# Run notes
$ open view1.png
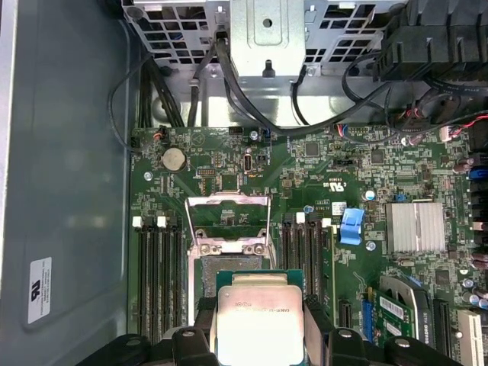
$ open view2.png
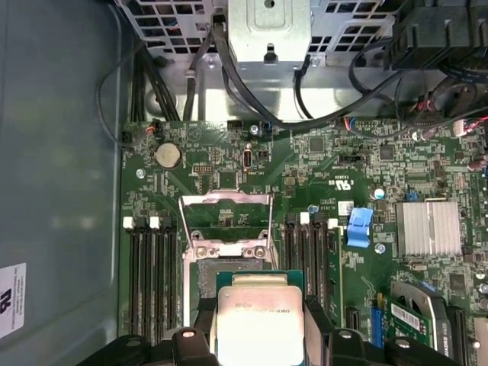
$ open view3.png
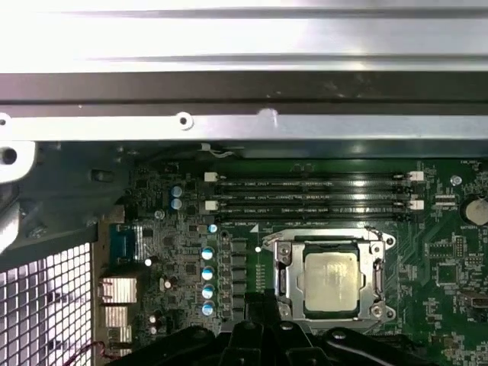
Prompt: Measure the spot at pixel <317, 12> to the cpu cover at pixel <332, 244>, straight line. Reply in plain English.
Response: Measured in 3D, the distance from the spot at pixel <317, 12> to the cpu cover at pixel <332, 244> is 7.6 in.

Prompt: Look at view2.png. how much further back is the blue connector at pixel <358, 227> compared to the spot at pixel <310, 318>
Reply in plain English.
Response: Along the optical axis, the blue connector at pixel <358, 227> lies beyond the spot at pixel <310, 318> by 4.4 in.

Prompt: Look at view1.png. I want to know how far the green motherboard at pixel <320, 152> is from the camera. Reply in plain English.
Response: Along the camera's viewing axis, the green motherboard at pixel <320, 152> is 10.6 in out.

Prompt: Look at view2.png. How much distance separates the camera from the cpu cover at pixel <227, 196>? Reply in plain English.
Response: The cpu cover at pixel <227, 196> lies at roughly 9.6 in from the camera.

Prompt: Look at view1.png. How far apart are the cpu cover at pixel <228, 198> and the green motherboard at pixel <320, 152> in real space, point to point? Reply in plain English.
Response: The straight-line distance between the cpu cover at pixel <228, 198> and the green motherboard at pixel <320, 152> is 3.7 in.

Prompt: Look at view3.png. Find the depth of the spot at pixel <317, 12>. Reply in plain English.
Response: The z-distance from the camera to the spot at pixel <317, 12> is 10.0 in.

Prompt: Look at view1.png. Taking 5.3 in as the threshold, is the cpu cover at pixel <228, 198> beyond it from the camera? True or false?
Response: true

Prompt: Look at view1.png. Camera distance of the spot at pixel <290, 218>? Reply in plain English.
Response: Measured from the camera, the spot at pixel <290, 218> is 9.8 in away.

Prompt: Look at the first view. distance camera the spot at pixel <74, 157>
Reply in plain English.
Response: Along the camera's viewing axis, the spot at pixel <74, 157> is 7.3 in out.

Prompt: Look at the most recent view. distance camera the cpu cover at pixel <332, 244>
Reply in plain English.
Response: Relative to the camera, the cpu cover at pixel <332, 244> sits at a depth of 8.9 in.

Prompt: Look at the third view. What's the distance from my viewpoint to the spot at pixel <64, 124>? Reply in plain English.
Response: The camera is separated from the spot at pixel <64, 124> by 3.2 in.

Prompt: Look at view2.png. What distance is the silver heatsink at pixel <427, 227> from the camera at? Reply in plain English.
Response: Seen from the camera, the silver heatsink at pixel <427, 227> lies at a depth of 9.2 in.

